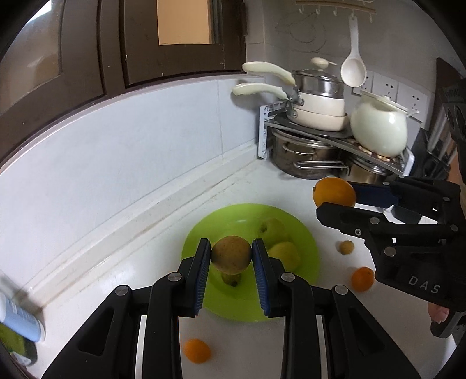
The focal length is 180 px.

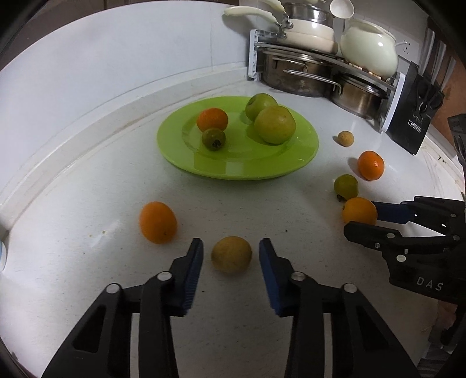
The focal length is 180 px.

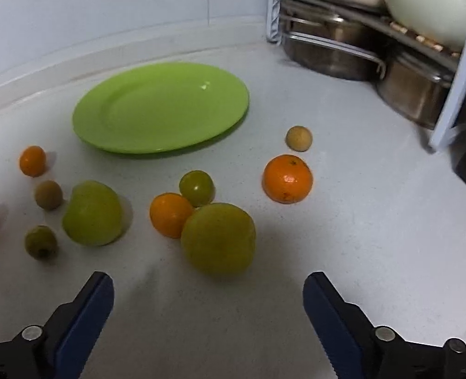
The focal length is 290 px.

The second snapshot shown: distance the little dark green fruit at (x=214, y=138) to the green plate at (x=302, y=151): 10.6 centimeters
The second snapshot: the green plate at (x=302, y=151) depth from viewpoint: 20.0 centimeters
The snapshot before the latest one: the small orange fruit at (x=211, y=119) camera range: 21.0 centimeters
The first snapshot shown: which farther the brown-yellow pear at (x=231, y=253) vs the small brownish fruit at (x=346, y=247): The small brownish fruit
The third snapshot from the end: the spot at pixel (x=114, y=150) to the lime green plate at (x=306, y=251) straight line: 35.6 centimeters
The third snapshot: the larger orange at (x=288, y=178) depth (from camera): 22.7 centimeters
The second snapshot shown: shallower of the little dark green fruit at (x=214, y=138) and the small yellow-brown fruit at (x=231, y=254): The small yellow-brown fruit
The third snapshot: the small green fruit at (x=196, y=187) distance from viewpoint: 22.7 centimeters
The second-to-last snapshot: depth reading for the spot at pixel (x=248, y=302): 11.4 centimeters
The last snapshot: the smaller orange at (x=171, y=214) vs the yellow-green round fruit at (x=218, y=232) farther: The smaller orange
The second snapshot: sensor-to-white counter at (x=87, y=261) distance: 12.5 centimeters
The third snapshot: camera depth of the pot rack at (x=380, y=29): 30.4 centimeters
